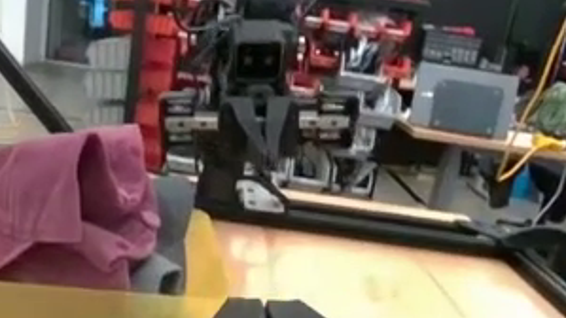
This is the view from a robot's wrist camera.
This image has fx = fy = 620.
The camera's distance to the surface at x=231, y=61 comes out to 22.4 in.
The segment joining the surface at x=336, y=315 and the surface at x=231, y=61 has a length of 9.6 in.
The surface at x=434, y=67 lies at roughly 83.0 in from the camera.
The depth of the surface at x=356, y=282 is 23.9 in.
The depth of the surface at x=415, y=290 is 24.1 in.
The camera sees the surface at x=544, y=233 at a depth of 29.2 in.
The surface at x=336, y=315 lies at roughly 20.9 in from the camera.
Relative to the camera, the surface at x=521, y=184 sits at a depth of 128.6 in.
